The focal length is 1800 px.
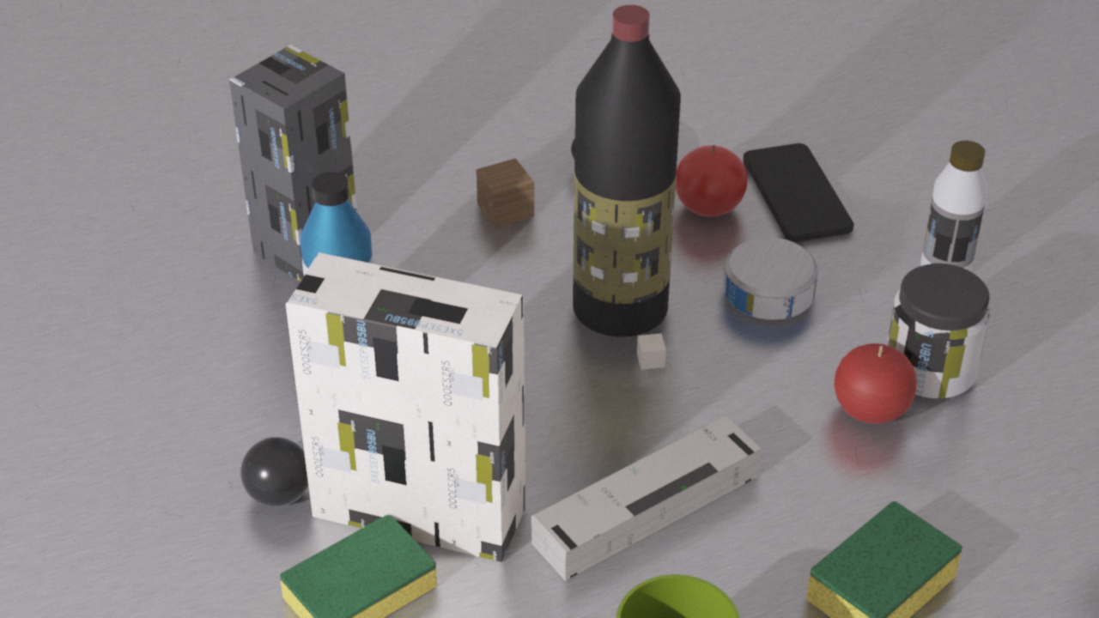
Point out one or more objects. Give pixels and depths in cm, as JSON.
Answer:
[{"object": "box", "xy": [288, 147], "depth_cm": 156.9}, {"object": "bottle", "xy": [624, 182], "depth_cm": 150.3}]

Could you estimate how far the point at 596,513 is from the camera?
1.413 m

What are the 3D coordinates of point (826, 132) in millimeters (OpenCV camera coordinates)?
(286, -182, 1854)

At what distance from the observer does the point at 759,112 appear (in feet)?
6.167

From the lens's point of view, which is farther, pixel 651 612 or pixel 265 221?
pixel 265 221

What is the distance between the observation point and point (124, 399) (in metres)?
1.557

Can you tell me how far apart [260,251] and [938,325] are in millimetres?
632

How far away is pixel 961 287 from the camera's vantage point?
152.6 cm

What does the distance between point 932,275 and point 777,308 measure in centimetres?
15.0

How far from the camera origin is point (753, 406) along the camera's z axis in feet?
5.093

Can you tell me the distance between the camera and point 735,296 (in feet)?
5.361

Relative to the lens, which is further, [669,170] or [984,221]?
[984,221]

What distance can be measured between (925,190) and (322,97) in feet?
2.008

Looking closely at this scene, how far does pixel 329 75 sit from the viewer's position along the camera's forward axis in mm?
1578

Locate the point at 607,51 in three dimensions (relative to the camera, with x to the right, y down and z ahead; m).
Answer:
(0.047, -0.209, 1.463)

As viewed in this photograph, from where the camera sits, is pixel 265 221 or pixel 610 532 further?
pixel 265 221

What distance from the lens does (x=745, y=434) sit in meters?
1.478

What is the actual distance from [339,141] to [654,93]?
316 millimetres
